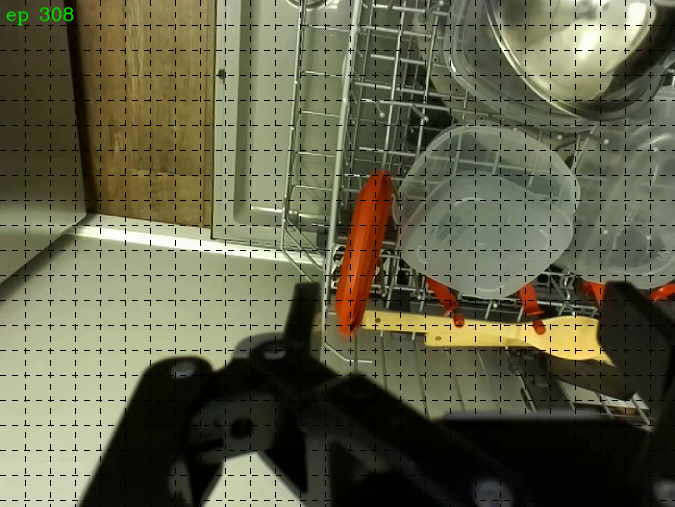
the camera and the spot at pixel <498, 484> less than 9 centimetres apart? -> yes
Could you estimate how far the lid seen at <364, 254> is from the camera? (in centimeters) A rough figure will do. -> About 46 centimetres from the camera.
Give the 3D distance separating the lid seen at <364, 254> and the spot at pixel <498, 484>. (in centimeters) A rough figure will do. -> Roughly 39 centimetres.
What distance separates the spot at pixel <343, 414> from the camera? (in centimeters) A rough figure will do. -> Looks like 9 centimetres.
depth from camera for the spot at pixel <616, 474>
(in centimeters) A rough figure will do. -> 8 centimetres or so.
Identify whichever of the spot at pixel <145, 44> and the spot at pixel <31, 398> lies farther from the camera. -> My answer is the spot at pixel <145, 44>.
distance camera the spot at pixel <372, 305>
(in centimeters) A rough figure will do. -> Depth: 61 centimetres.
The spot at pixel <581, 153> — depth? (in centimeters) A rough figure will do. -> 47 centimetres from the camera.
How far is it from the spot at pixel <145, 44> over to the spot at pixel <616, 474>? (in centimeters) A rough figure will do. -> Approximately 107 centimetres.
